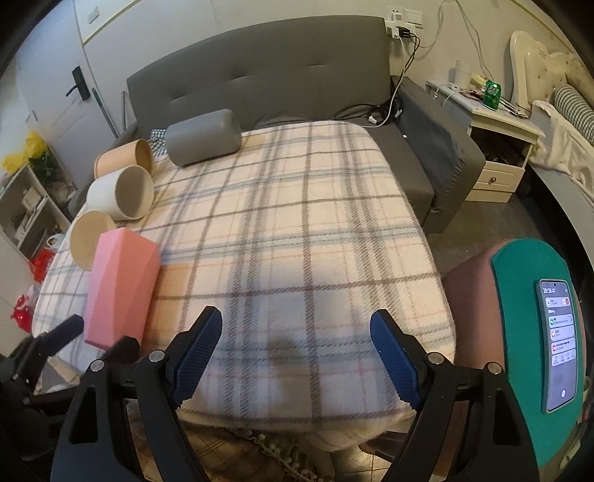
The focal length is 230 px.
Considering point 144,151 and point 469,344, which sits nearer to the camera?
point 469,344

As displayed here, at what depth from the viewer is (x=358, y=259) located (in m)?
0.174

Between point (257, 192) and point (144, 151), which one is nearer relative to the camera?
point (257, 192)

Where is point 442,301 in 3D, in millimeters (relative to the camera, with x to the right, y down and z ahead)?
(108, 39, 141)

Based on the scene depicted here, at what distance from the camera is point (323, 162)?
25.9 cm

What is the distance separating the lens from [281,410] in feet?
0.377

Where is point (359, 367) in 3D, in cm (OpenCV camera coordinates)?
(3.9, 7.5, 12.6)

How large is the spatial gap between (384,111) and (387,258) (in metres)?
0.804

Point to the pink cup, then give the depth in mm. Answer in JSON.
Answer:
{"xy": [118, 285], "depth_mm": 131}

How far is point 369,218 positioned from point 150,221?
0.254 m

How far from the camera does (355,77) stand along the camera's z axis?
2.170ft

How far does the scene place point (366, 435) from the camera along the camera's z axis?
0.349 ft

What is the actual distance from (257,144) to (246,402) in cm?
32.3

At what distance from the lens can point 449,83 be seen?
23.97 inches

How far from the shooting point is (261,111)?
31.19 inches

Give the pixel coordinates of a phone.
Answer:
[557,345]

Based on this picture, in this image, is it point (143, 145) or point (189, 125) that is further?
point (143, 145)

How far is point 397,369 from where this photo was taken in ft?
0.249

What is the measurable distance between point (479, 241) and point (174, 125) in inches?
41.60
